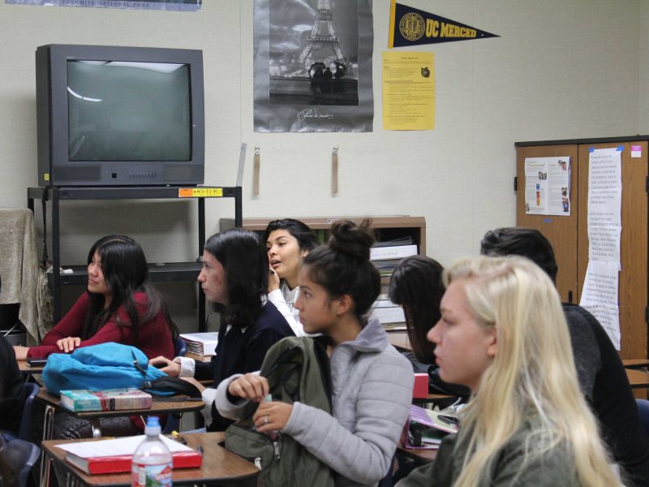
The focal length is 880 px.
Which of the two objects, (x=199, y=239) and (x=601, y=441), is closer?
(x=601, y=441)

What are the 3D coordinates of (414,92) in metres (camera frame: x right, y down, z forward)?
(0.55, -0.91, 5.31)

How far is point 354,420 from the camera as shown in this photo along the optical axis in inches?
86.0

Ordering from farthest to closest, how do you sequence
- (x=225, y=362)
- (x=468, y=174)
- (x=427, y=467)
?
(x=468, y=174) → (x=225, y=362) → (x=427, y=467)

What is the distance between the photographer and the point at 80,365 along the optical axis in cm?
298

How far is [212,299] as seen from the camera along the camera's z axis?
2.93m

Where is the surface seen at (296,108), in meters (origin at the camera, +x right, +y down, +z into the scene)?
(-0.16, -0.77, 5.04)

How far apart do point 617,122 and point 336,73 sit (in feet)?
6.48

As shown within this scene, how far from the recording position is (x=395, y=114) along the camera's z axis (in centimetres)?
527

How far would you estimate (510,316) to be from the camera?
58.3 inches

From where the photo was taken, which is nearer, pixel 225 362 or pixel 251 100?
pixel 225 362

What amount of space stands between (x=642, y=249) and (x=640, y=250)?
18 millimetres

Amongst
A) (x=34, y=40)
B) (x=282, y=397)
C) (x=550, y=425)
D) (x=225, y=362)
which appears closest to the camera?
(x=550, y=425)

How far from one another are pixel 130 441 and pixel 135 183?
2.29m

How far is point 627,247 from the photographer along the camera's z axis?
483cm

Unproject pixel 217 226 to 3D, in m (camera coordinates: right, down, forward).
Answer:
(-0.61, -0.09, 4.96)

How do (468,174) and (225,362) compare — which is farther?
(468,174)

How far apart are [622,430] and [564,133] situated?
11.6ft

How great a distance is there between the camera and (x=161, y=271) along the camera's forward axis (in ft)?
14.3

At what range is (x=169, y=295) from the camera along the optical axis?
16.0ft

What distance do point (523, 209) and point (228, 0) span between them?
2.21 m

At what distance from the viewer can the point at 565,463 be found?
56.2 inches

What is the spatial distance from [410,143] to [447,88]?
414 millimetres
